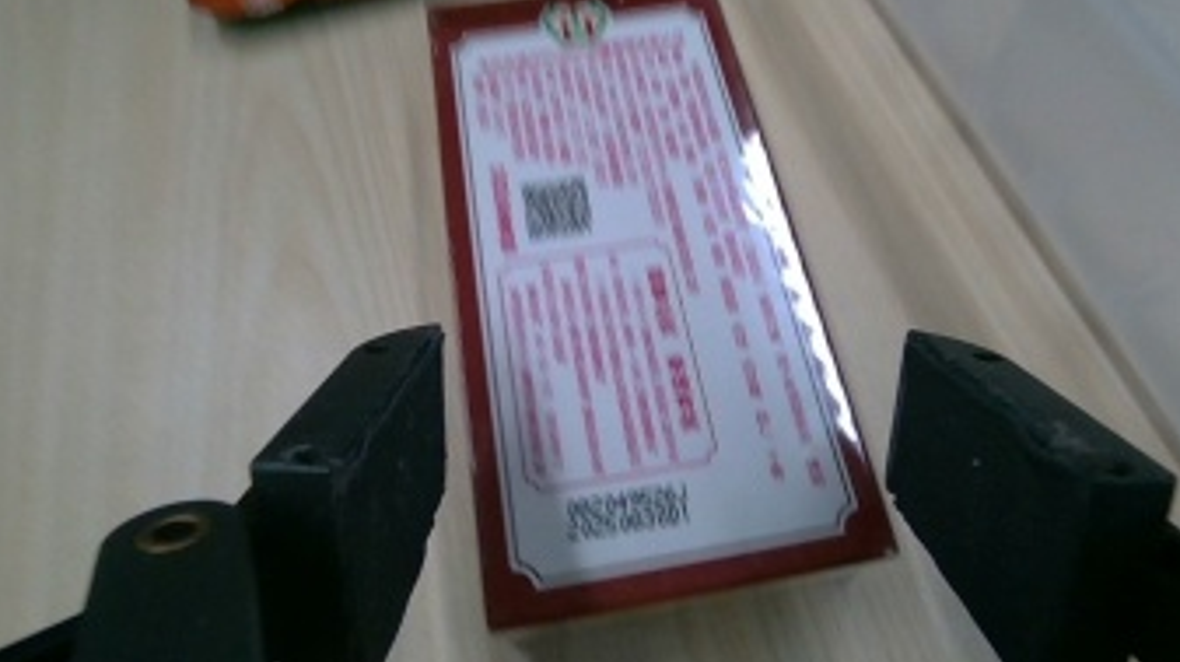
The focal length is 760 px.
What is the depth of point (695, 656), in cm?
12.2
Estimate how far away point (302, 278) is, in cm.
15.4
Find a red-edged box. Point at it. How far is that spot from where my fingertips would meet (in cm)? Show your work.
Where the fingertips would meet: pixel (655, 367), depth ≈ 11.2 cm
Red-edged box: pixel (674, 485), depth ≈ 11.0 cm
Forward = object depth − fingertip depth = 11.0 − 11.2 = -0.2 cm
Right of the fingertips ≈ 0.3 cm
Down from the fingertips ≈ 1.7 cm
Straight-line distance = √(forward² + right² + down²) = √((-0.2)² + 0.3² + 1.7²) = 1.7 cm
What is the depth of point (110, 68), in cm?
18.0
